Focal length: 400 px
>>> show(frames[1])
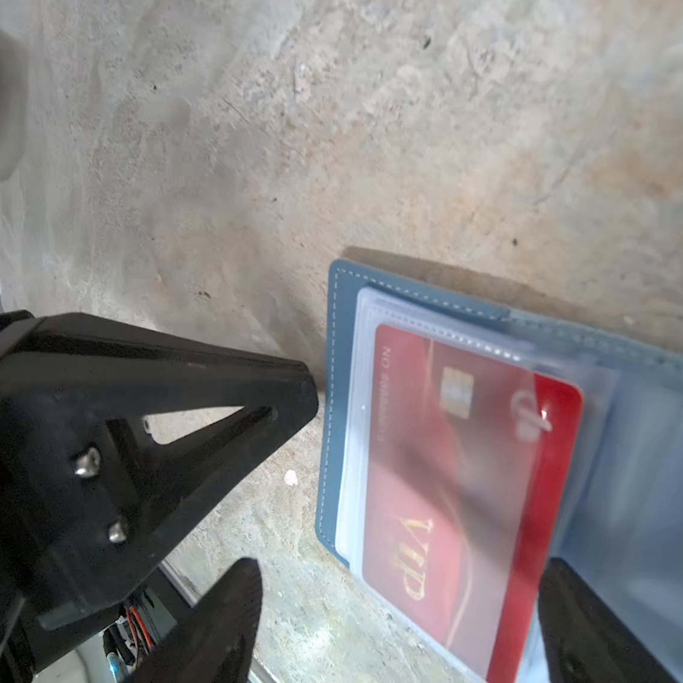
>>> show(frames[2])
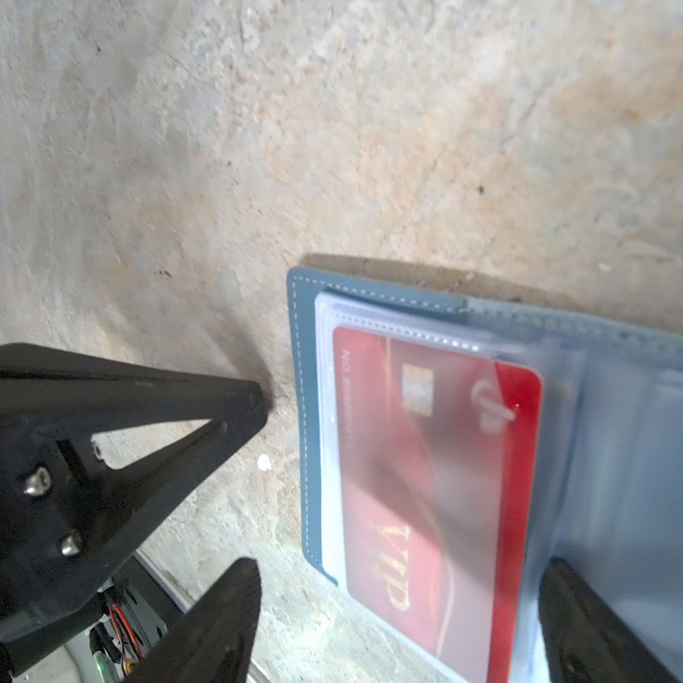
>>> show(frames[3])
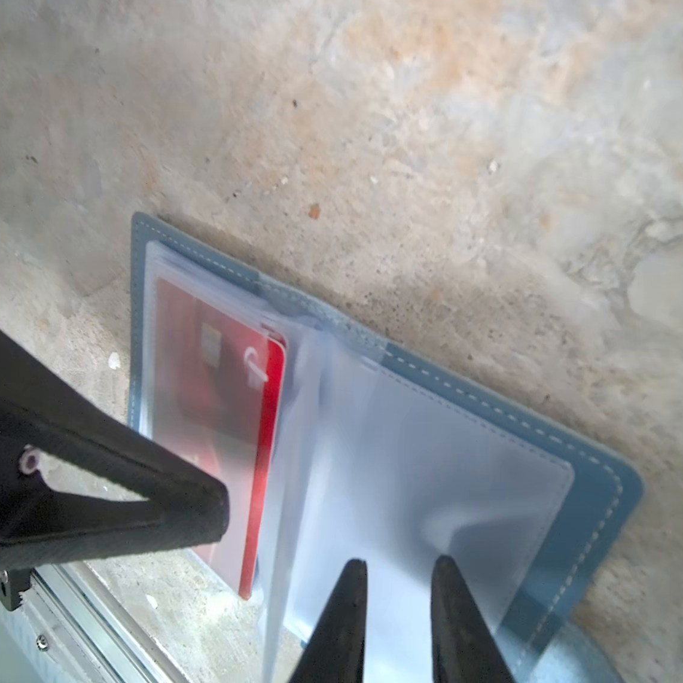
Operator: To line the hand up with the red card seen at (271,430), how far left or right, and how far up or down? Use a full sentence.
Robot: Aiming the tool tip at the red card seen at (271,430) without moving forward requires 36 mm left and 11 mm up.
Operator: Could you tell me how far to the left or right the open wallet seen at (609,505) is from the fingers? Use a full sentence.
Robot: The TCP must translate sideways to align with the open wallet seen at (609,505), by 46 mm right.
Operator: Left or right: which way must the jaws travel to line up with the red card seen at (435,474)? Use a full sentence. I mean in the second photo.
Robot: The red card seen at (435,474) is positioned to the gripper's right.
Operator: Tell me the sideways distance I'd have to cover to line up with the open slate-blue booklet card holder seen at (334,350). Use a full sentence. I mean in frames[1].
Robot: The sideways correction needed to align the end effector with the open slate-blue booklet card holder seen at (334,350) is 17 mm left.
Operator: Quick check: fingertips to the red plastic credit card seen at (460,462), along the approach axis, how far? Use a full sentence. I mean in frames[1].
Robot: For the fingertips to be even with the red plastic credit card seen at (460,462), the arm must advance 19 mm.
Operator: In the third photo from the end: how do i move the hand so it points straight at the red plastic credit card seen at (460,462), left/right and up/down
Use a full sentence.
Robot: To point right at the red plastic credit card seen at (460,462), I need to shift 19 mm right and 17 mm up.
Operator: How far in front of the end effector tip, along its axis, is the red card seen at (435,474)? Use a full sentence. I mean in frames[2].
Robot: For the fingertips to be even with the red card seen at (435,474), the arm must advance 13 mm.
